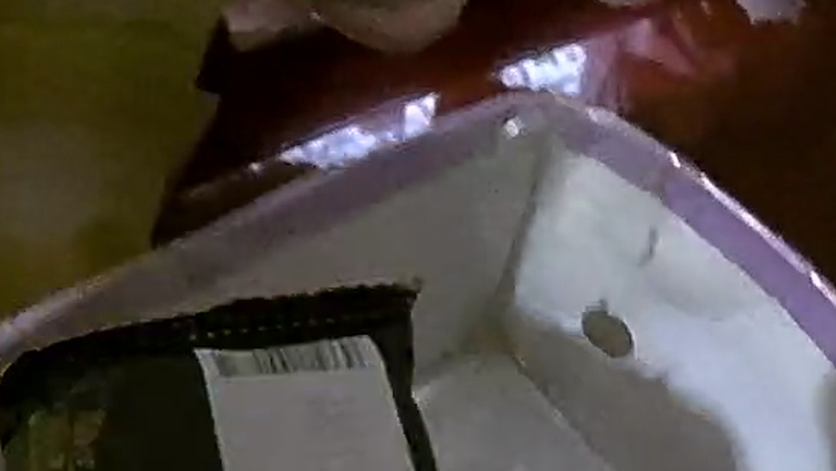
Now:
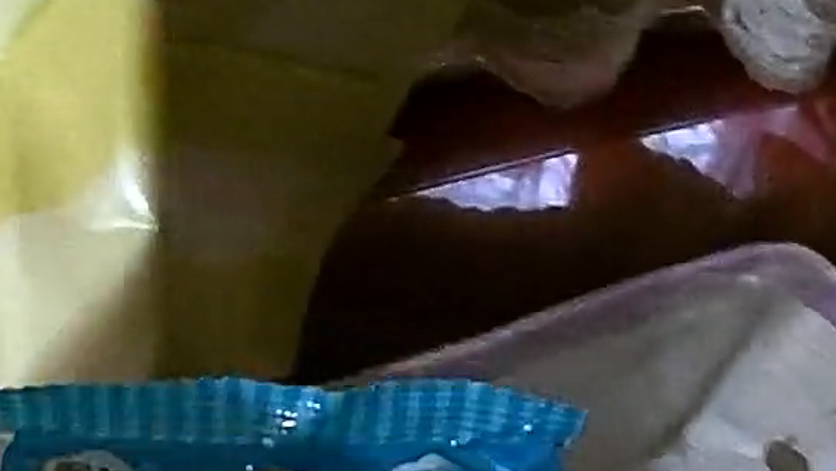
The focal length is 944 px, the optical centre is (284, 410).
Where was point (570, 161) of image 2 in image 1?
[427, 105]
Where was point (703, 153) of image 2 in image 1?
[564, 82]
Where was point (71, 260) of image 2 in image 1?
out of view
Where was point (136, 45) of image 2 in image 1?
out of view
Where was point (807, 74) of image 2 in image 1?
out of view
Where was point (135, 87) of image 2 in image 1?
out of view
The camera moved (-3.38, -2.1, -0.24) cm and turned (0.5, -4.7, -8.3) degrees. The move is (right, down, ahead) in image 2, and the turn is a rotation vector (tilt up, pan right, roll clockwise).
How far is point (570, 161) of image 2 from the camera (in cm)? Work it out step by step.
Match in image 1: (427, 105)
Lens distortion: too large to triangulate
Estimated depth ≈ 104.1 cm
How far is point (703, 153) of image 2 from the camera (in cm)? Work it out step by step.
Match in image 1: (564, 82)
Lens distortion: too large to triangulate
Estimated depth ≈ 103.9 cm
